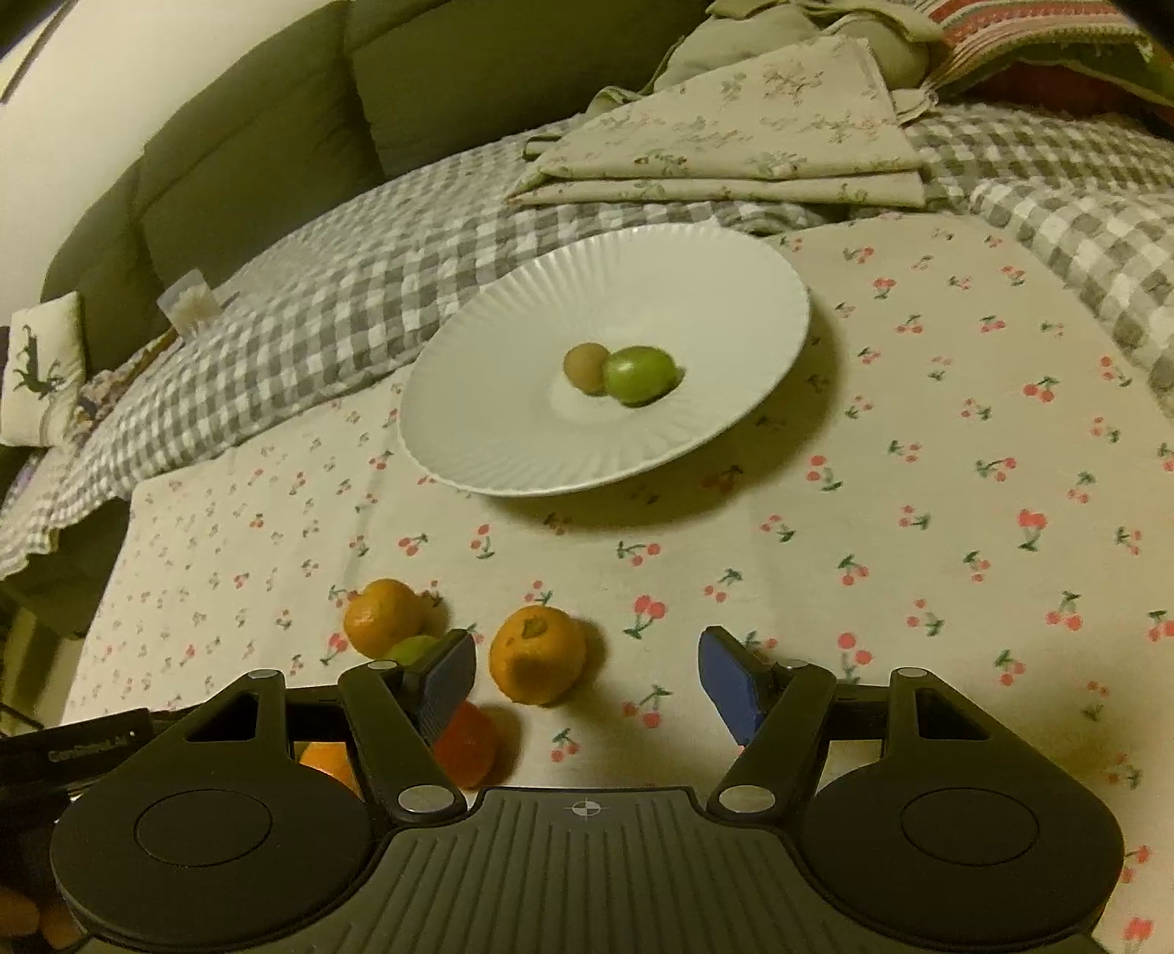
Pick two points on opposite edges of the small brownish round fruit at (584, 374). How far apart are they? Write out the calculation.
True span ≈ 2.6 cm
Opposite edges: (582, 392), (588, 342)
Span in the image = √((588 - 582)² + (392 - 342)²) = 50 px
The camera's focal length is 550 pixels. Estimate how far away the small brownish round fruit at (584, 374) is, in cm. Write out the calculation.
Distance from the camera = focal length · true span / span in the image = 550 · 2.6 / 50 = 28.6 cm
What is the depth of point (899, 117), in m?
0.293
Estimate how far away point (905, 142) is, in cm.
26.0
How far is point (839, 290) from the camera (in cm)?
26.2
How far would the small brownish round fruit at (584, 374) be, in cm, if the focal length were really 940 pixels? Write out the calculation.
Distance from the camera = focal length · true span / span in the image = 940 · 2.6 / 50 = 48.9 cm
